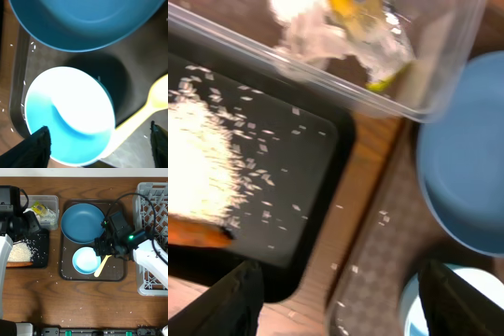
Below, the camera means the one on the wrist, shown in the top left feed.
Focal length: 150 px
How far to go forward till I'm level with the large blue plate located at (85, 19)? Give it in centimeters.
14.9 centimeters
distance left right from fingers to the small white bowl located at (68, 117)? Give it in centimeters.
left: 4.3 centimeters
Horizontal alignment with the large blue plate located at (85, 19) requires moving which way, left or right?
left
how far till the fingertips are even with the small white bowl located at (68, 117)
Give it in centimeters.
10.9 centimeters
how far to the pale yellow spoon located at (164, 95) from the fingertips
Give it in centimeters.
11.1 centimeters
